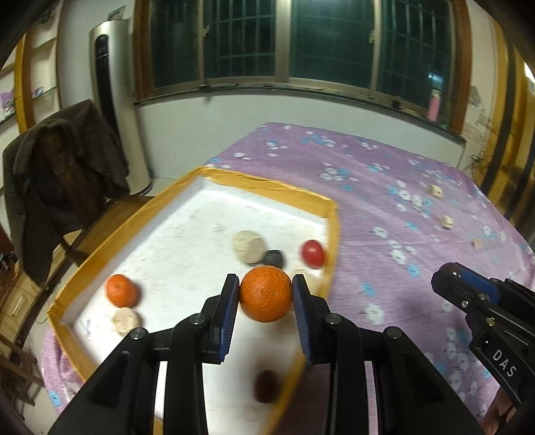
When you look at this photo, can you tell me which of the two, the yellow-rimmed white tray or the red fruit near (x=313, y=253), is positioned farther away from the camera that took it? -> The yellow-rimmed white tray
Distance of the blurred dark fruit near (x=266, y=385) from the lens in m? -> Around 0.129 m
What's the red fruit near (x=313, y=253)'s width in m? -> Around 0.026 m
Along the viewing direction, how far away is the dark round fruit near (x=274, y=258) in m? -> Around 0.210 m
